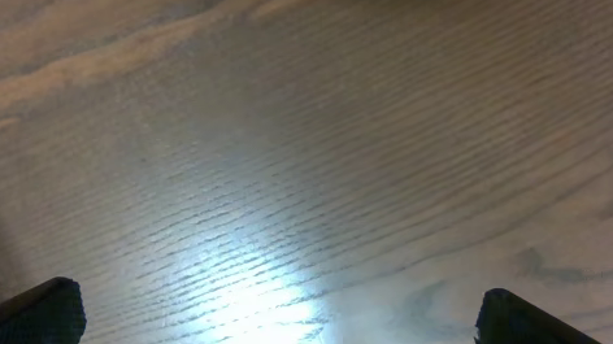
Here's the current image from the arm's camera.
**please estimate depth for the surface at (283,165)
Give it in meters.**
0.236 meters

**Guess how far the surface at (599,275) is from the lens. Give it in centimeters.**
26.5 centimeters

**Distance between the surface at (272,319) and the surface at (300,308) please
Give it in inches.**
0.7 inches

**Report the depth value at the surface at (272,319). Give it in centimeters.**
25.7 centimeters

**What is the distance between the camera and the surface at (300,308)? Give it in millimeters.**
257 millimeters

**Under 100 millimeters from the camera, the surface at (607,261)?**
nope

